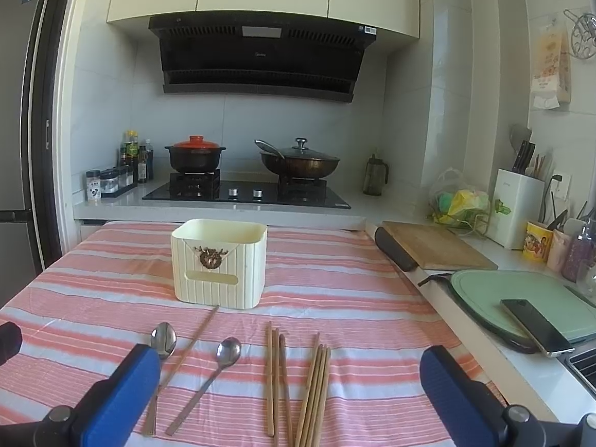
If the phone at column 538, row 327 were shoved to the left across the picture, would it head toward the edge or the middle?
The middle

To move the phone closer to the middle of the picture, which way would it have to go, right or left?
Left

